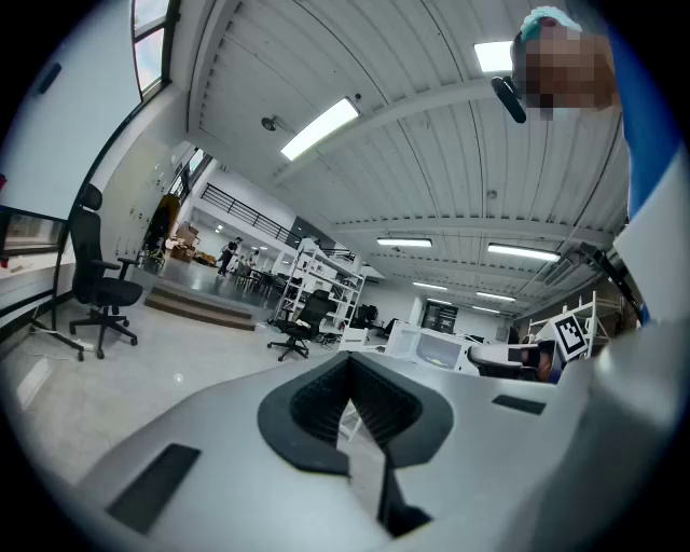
The distance separating the point at 298,299 and the microwave located at 452,348 is roughly 2.84 meters.
Weighing the microwave located at 452,348 against the point at 317,150 for camera distance, the nearer is the microwave located at 452,348.
The camera depth at the point at 342,223 is 4.15 meters.
Looking at the point at 471,289 and the point at 294,281, the one further back is the point at 471,289.
